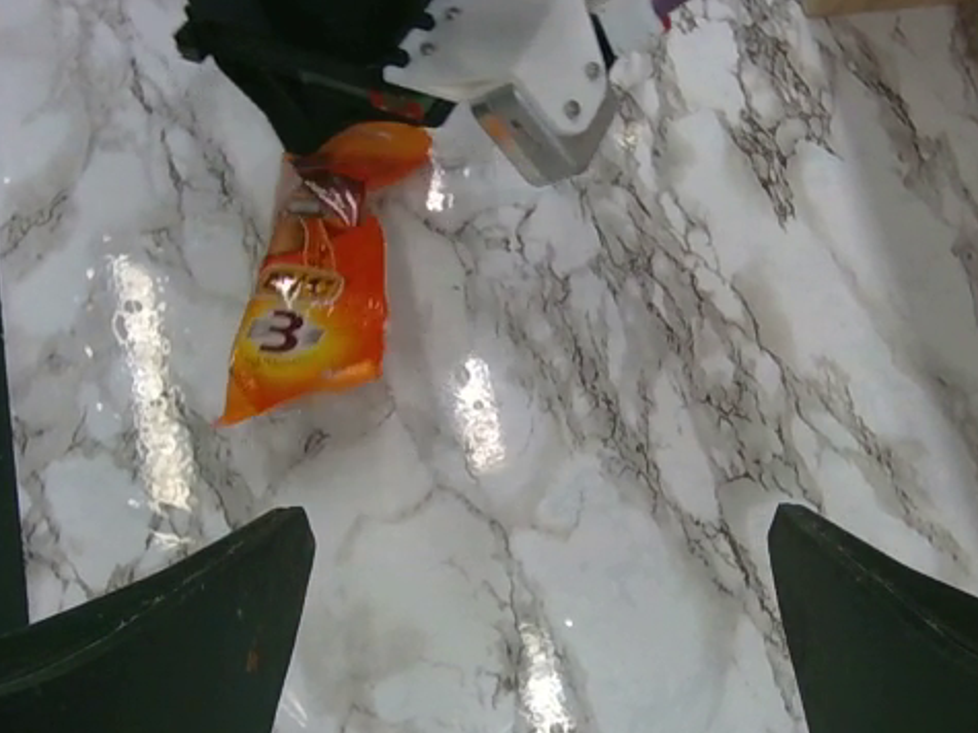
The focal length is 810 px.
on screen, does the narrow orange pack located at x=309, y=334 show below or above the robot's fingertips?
above
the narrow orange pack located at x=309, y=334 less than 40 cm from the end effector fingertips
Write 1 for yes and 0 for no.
1
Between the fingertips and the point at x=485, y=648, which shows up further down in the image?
the point at x=485, y=648
